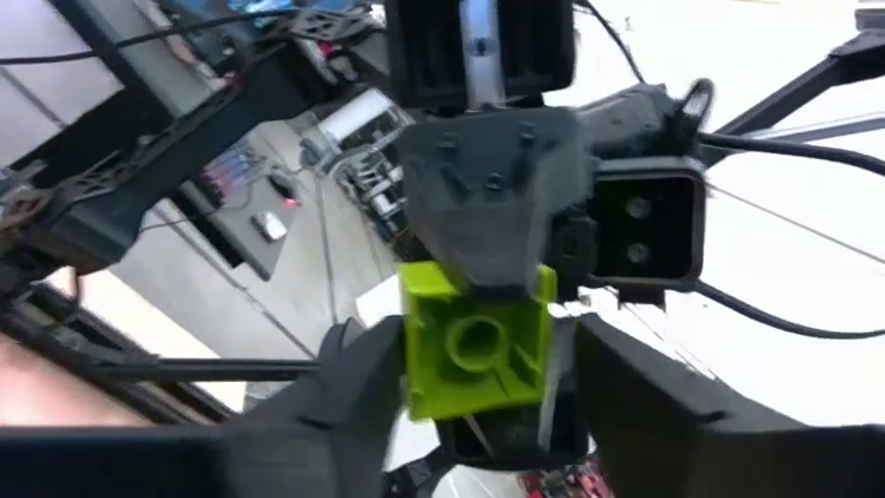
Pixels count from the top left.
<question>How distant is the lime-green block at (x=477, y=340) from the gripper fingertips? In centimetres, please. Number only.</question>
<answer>1.0</answer>
